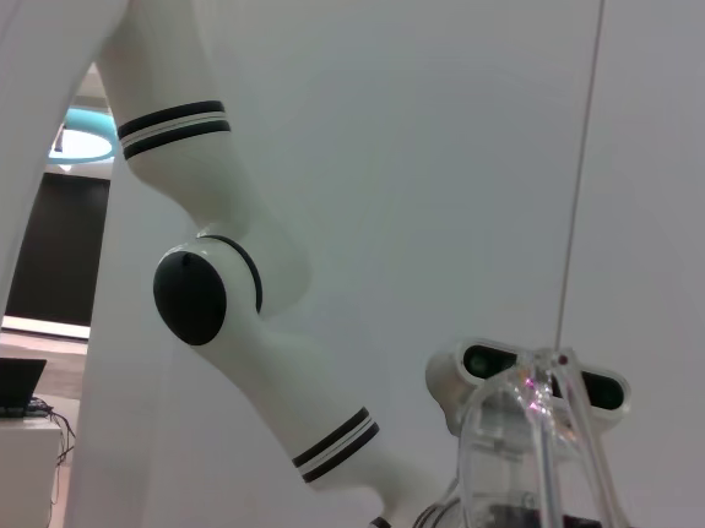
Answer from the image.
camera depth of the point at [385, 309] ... 75 cm
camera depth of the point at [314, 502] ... 74 cm
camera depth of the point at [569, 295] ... 74 cm
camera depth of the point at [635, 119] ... 73 cm
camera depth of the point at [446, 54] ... 75 cm
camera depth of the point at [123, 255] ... 153 cm
